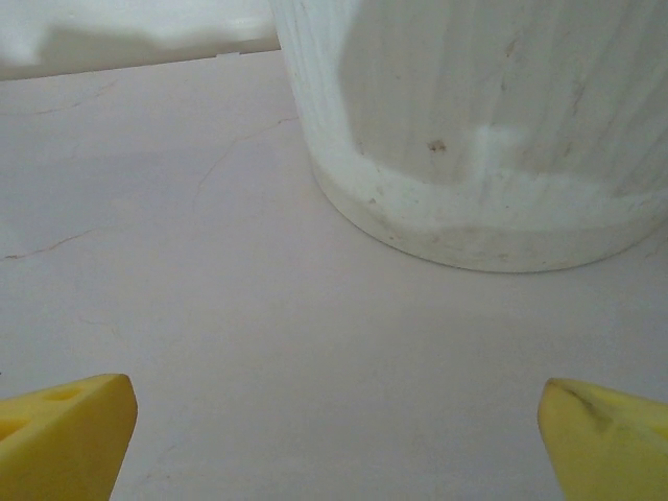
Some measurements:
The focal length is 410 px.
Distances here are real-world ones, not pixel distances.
Input: Distance between point (44,96) and point (133,375) please
Output: Around 310 mm.
Input: Could you check which is nearer to the camera, point (378,184) or point (126,91)?
Output: Point (378,184).
Input: Report the depth value at point (23,82).
Output: Around 378 mm.
Input: Give an estimate of the distance between point (378,184) and point (23,82).
Output: Around 386 mm.
Input: what depth is point (135,174) at
Output: Around 270 mm.
Input: Please give distance of point (135,174) from point (126,91).
Output: Around 124 mm.
Input: Say the depth of point (635,95).
Output: Around 117 mm.
Input: is point (133,375) nearer to camera compared to point (44,96)
Output: Yes.
